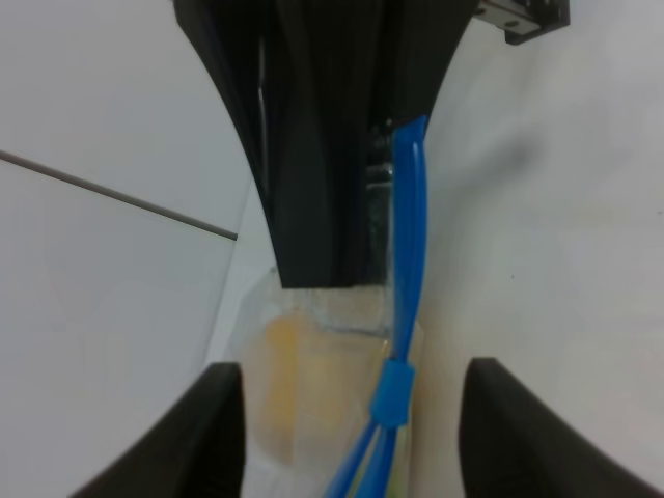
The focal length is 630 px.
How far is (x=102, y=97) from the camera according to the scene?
0.49 metres

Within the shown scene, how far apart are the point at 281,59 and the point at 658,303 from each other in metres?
0.14

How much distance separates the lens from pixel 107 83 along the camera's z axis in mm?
497

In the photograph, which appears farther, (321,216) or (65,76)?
(65,76)

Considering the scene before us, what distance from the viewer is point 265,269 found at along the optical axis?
0.46 meters

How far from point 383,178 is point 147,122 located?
0.43 metres

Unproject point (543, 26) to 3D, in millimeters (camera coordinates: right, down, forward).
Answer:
(59, -61, 178)

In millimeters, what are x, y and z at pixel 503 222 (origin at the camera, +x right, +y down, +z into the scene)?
(74, -10, 270)

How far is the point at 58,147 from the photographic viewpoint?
1.553 feet

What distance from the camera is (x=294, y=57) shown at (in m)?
0.12

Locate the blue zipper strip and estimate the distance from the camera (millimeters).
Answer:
[410,227], 118 millimeters

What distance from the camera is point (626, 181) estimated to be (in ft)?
0.73

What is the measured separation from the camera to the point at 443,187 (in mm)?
316

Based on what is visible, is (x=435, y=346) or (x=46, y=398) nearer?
(x=435, y=346)

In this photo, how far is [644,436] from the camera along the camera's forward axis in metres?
0.19

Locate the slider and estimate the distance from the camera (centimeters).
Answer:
(392, 395), 11.0 centimeters

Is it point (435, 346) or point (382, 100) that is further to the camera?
point (435, 346)

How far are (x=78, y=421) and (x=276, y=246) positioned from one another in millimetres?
380

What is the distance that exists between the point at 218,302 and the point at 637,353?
0.37 metres
